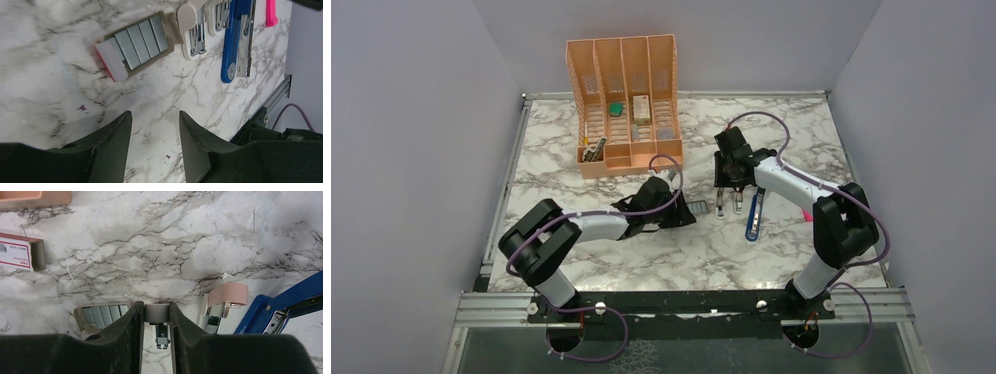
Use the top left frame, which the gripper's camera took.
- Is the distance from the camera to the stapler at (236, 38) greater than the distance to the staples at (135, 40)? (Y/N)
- Y
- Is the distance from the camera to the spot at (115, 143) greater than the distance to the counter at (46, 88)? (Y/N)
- N
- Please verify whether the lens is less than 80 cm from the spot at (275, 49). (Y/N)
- Y
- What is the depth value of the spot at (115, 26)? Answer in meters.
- 0.143 m
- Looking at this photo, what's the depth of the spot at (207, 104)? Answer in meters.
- 0.266 m
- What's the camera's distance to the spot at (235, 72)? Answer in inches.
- 11.2 in
